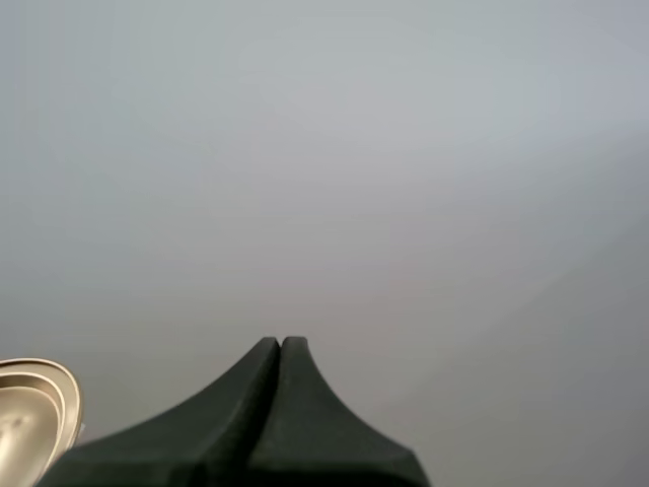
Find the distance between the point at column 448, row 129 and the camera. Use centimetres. 36.6cm.
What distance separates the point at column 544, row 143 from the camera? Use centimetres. 36.5cm.
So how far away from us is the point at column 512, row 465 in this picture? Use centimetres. 38.6cm.
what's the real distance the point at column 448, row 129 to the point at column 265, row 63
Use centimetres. 18.6cm.
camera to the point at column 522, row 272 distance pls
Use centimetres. 37.4cm.
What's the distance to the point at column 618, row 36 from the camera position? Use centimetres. 35.5cm.
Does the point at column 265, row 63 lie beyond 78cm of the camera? No.
